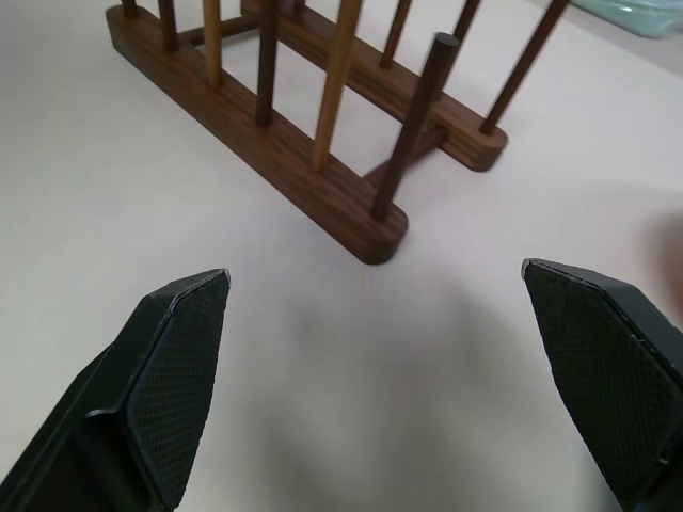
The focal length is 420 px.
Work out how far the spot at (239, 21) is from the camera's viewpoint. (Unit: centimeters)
Depth: 28.2 cm.
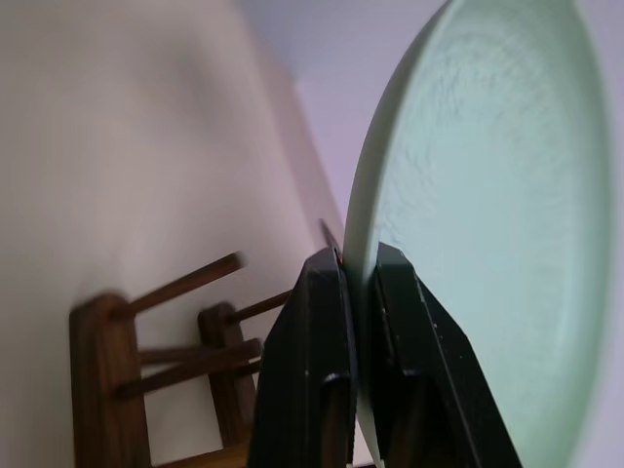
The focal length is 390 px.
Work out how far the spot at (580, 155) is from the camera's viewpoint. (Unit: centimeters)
Depth: 18.3 cm.
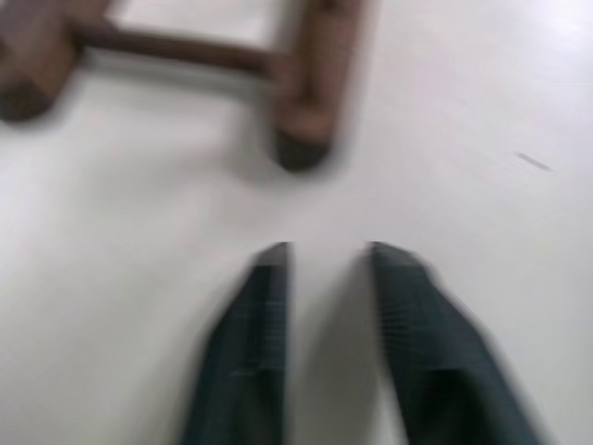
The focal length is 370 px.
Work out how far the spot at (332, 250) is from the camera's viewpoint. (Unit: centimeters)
Depth: 10.3 cm.
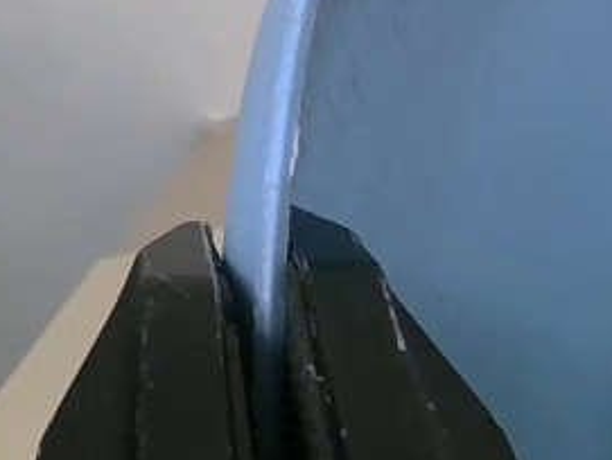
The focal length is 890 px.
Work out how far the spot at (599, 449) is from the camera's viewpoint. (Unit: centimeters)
Depth: 16.2 cm.
